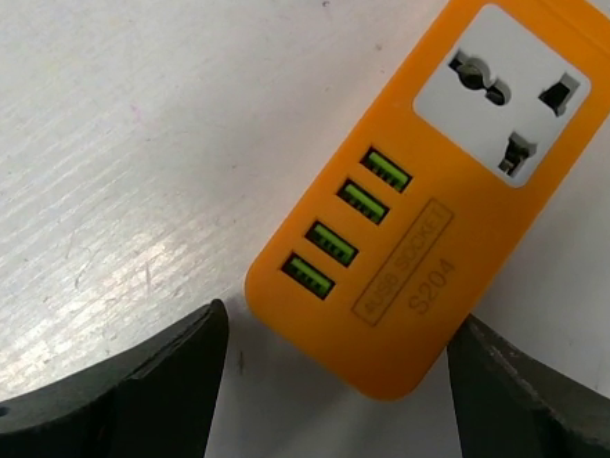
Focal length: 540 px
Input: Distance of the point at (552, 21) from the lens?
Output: About 12.9 centimetres.
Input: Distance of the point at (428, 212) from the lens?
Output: About 12.6 centimetres.
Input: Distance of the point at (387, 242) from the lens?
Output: About 12.6 centimetres.
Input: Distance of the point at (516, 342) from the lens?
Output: About 15.5 centimetres.
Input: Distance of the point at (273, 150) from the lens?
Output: About 15.9 centimetres.
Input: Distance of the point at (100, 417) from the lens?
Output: About 8.1 centimetres.
